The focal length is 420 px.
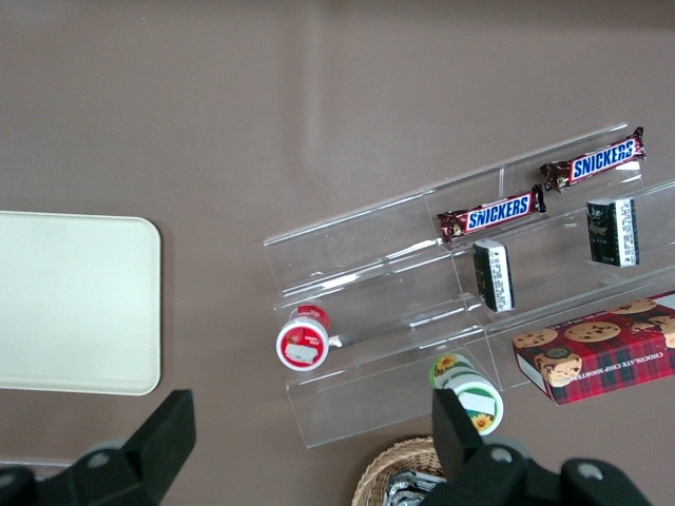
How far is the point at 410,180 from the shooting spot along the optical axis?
0.574 meters

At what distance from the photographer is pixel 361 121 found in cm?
56.9

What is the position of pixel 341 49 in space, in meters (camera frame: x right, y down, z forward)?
(-0.004, -0.269, 0.561)

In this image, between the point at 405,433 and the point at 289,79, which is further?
the point at 405,433

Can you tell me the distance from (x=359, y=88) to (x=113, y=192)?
37.0 centimetres

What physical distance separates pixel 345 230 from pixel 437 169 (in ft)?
0.496

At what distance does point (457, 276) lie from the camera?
0.585 metres

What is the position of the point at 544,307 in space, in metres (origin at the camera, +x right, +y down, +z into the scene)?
(0.269, 0.077, 0.563)

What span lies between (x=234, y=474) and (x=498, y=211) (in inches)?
20.82

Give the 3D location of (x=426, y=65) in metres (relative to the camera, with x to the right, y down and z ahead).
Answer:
(0.111, -0.247, 0.562)

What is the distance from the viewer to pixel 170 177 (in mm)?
583

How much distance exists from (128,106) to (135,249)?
196 millimetres

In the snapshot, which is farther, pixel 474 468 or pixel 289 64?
pixel 289 64

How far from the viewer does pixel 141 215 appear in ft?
1.933

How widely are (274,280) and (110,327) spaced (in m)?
0.249

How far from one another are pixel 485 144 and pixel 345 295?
0.923ft

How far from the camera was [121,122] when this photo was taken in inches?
22.76

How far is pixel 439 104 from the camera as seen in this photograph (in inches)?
22.30

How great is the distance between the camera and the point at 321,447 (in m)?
0.612

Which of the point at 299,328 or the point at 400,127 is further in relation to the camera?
the point at 400,127

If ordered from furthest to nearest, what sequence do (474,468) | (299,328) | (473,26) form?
(473,26)
(299,328)
(474,468)

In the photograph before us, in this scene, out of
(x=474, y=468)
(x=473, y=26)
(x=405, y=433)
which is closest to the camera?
(x=474, y=468)

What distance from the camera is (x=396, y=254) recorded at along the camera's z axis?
580mm
